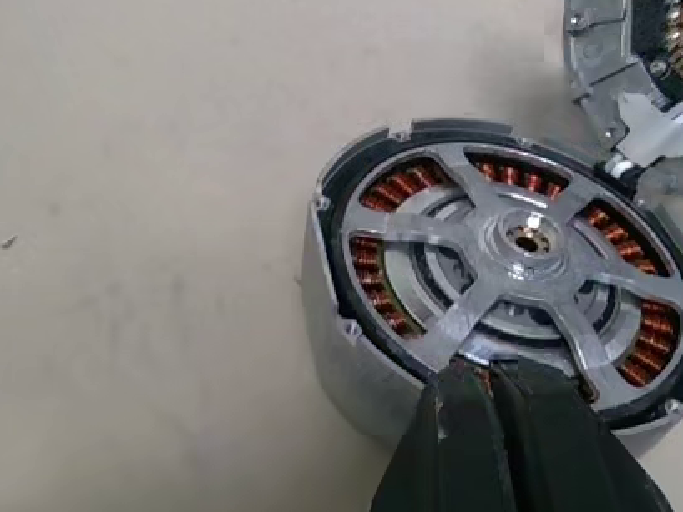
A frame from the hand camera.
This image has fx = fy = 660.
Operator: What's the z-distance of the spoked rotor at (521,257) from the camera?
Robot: 4.9 inches
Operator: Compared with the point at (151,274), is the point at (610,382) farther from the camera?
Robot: No
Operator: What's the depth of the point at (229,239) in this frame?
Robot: 6.1 inches
